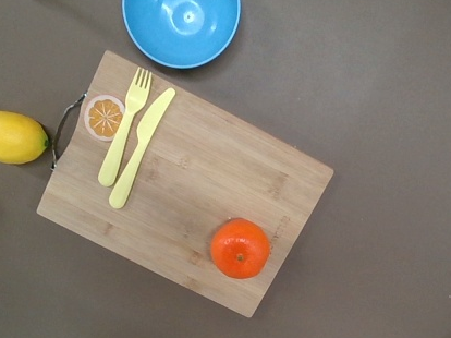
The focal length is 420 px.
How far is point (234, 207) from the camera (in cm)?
56.4
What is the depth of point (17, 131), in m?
0.509
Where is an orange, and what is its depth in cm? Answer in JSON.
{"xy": [241, 249], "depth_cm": 51.4}
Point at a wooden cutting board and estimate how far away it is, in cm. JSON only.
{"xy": [211, 168], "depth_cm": 55.4}
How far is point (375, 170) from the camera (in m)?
0.565
